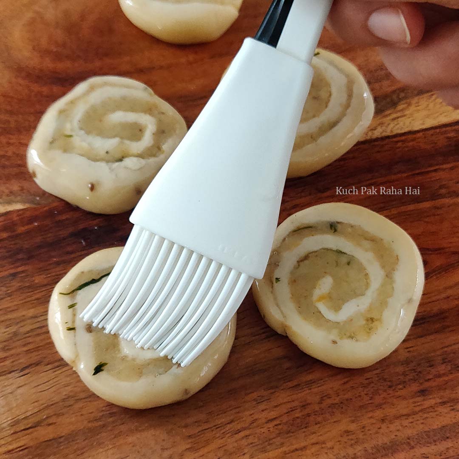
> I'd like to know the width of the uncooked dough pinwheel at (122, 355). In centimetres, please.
4.2 centimetres
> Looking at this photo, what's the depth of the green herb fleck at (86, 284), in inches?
7.5 inches
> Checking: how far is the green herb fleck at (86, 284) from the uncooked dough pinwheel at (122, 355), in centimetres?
2.1 centimetres
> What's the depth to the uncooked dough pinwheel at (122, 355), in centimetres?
18.2 centimetres
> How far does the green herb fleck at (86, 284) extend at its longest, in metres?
0.014 metres
